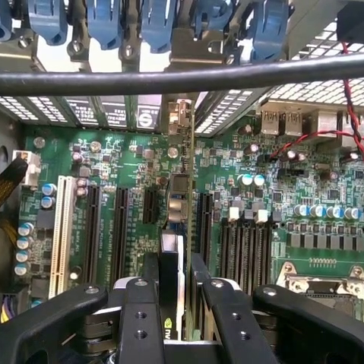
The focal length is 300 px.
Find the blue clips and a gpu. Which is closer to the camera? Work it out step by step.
Blue clips: pixel (104, 23), depth ≈ 10.5 cm
Gpu: pixel (178, 200), depth ≈ 15.7 cm
Compare the depths: 10.5 < 15.7
Answer: blue clips
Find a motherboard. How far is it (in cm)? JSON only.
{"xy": [286, 188], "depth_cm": 23.0}
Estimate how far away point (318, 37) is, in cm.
12.5
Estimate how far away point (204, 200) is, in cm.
21.7
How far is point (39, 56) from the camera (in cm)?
11.8
